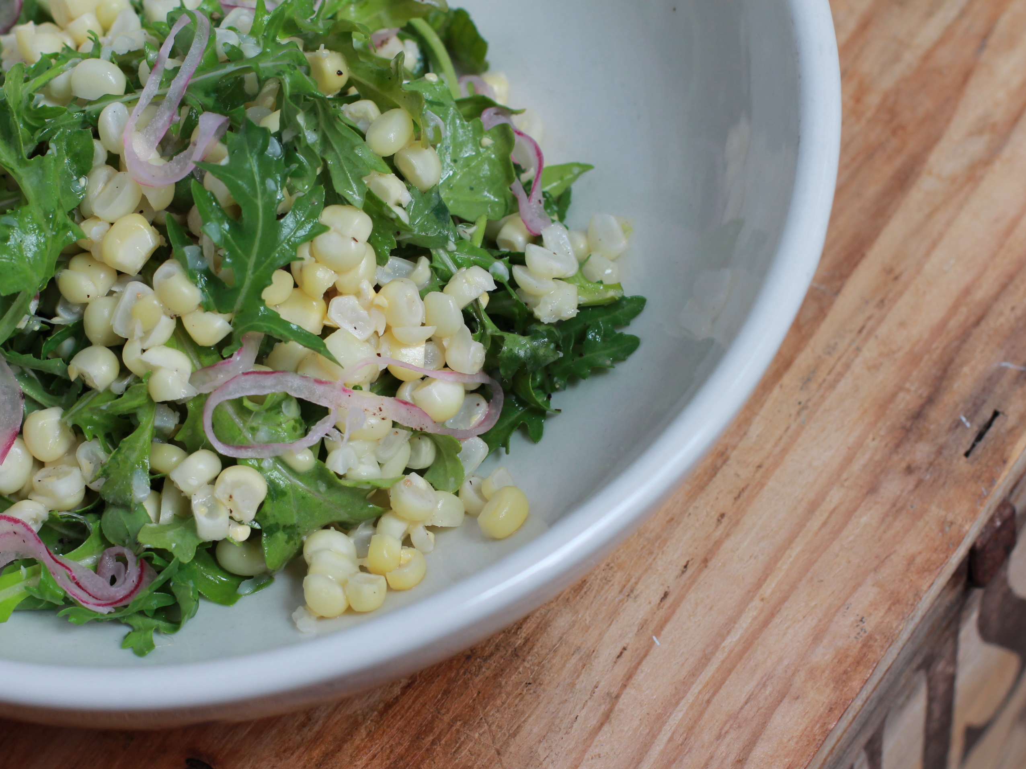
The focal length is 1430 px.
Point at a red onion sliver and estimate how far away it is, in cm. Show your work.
Location: (341, 404)
Opposite edges: (203, 410), (503, 399)
Size in pixels = √((503 − 203)² + (410 − 399)²) = 300 px
Real size ≈ 5.3 cm
Distance from the camera = focal length × real size ÷ size in pixels = 1430 × 5.3 ÷ 300 = 25.3 cm
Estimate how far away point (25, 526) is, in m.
0.251
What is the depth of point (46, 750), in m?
0.276
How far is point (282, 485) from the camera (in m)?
0.253
